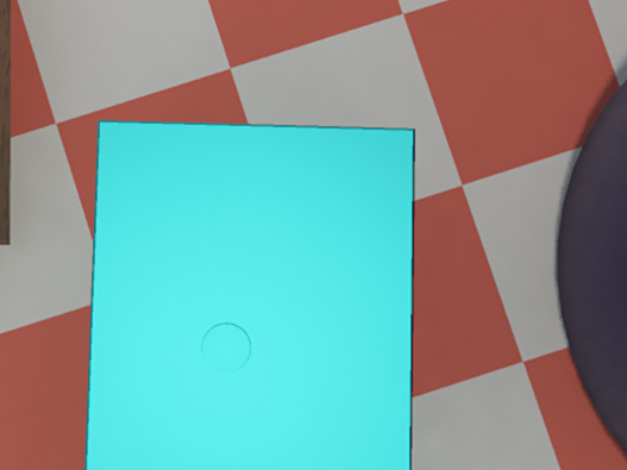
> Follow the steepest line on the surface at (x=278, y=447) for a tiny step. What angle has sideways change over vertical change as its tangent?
90 degrees
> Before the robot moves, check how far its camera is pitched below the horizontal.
83 degrees
